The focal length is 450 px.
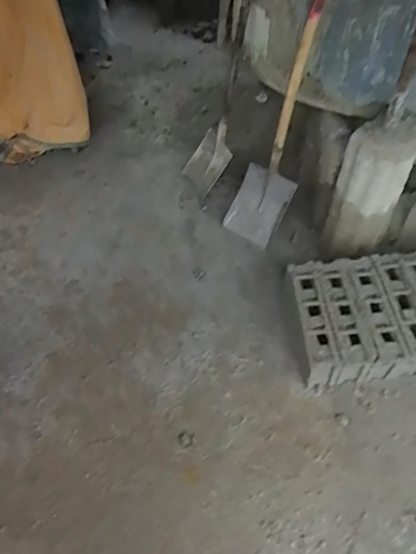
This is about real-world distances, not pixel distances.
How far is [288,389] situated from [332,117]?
1.149 m

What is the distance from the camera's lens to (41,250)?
2041 mm

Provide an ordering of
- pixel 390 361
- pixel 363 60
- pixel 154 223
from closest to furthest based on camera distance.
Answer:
1. pixel 390 361
2. pixel 363 60
3. pixel 154 223

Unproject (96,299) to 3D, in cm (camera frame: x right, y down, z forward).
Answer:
(-47.8, 10.0, 187.6)

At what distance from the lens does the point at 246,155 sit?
7.987 feet

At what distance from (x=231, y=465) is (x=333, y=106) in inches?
53.58

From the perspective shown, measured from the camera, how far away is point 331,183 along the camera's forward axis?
6.393 feet

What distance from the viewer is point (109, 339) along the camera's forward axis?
68.61 inches

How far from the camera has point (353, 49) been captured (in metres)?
1.647

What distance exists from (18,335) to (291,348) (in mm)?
1070

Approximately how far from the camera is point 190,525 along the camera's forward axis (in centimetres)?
127.7

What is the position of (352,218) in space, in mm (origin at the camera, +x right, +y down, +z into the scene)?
(546, -214, 1800)

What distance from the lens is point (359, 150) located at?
1655mm

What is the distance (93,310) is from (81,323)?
7.6cm

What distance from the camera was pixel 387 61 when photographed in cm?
161.2

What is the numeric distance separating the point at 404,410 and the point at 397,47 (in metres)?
1.187

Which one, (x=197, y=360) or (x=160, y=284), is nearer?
(x=197, y=360)

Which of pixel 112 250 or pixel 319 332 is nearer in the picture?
pixel 319 332

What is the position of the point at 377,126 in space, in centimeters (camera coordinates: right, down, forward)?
(58.8, -51.9, 169.8)

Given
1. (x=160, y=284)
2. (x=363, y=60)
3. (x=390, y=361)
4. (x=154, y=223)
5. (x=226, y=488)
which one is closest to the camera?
(x=226, y=488)

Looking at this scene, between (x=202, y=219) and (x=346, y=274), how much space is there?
0.786m

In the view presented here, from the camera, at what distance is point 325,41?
166.1 cm

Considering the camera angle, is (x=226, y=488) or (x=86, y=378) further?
(x=86, y=378)
